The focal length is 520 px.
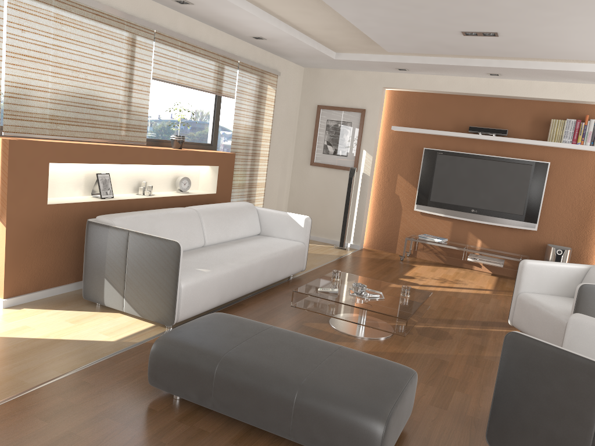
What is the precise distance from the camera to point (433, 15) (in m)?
4.00

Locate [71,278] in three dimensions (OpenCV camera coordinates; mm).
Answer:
(-1849, 454, 4220)

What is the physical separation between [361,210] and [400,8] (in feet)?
12.4

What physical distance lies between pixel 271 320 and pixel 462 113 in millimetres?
4356

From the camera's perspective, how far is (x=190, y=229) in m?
4.57

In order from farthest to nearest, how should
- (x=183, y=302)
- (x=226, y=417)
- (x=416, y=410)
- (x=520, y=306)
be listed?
(x=520, y=306) > (x=183, y=302) > (x=416, y=410) > (x=226, y=417)

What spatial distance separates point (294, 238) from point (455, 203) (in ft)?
8.71

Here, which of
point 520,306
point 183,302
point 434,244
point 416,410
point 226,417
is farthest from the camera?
point 434,244

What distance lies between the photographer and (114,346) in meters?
3.28

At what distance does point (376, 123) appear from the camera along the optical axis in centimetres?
720

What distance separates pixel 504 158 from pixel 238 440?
5503mm

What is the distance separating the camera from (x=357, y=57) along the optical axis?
21.1 feet

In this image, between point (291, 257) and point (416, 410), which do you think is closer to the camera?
point (416, 410)

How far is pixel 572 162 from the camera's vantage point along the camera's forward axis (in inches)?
254

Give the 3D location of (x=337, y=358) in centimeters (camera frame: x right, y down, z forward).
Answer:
(21, 70, 266)

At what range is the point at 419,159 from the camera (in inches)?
285

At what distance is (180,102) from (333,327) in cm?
282

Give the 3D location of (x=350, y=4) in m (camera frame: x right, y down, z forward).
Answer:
(0.40, -1.68, 3.97)

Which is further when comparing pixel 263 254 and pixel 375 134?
pixel 375 134

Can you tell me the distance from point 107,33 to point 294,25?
6.34 ft

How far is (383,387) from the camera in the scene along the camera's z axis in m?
2.41

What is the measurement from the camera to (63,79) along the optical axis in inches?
154
